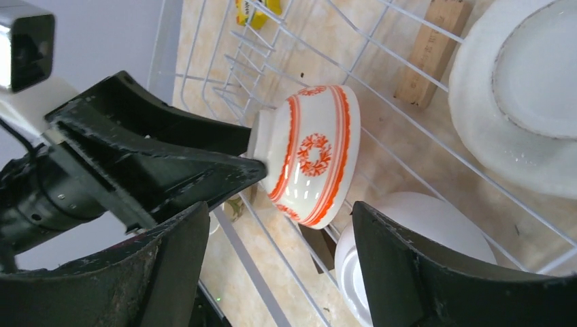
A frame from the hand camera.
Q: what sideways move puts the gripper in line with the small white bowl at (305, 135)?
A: right 1.5 centimeters
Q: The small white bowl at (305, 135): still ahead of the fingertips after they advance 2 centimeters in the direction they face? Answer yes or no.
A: yes
